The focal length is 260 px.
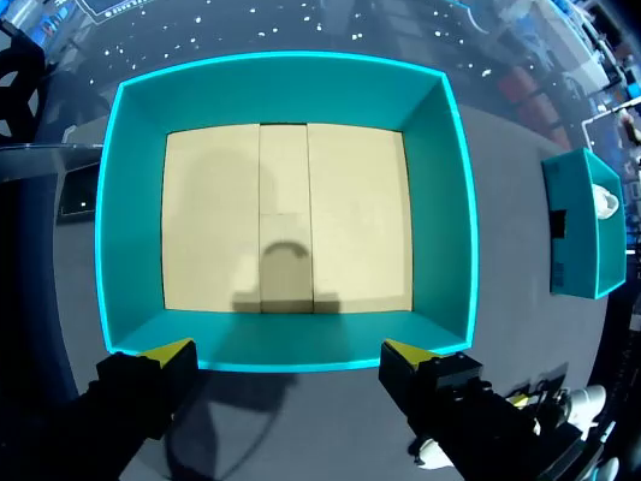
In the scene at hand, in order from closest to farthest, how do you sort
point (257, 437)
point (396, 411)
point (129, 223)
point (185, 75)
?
point (185, 75) → point (129, 223) → point (257, 437) → point (396, 411)

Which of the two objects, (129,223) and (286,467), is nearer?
(129,223)

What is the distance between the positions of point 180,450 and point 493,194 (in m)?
0.741

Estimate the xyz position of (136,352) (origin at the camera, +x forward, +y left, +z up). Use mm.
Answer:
(176, 172, -105)

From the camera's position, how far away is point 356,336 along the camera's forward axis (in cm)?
25.4

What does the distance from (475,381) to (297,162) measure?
0.319m

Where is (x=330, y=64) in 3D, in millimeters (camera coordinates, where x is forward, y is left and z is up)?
(216, -14, 181)

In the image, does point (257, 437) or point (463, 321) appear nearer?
point (463, 321)

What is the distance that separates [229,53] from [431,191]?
1.285 ft

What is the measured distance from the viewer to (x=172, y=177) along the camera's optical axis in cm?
31.2

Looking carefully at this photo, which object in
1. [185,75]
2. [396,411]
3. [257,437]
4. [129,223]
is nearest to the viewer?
[185,75]

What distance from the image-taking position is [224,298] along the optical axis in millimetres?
316

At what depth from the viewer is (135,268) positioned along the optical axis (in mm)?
239

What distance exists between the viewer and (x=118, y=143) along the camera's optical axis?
195 mm

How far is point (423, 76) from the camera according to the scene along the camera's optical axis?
22.3cm

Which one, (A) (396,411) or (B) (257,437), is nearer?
(B) (257,437)

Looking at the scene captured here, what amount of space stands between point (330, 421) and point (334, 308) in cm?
19.5

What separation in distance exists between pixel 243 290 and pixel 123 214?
0.594 ft

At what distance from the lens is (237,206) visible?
1.055ft

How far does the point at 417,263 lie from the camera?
0.333 m

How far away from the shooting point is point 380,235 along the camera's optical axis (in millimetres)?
342

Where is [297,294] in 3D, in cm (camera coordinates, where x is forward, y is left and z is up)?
(32.7, 3.0, -7.0)

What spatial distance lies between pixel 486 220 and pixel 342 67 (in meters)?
0.332
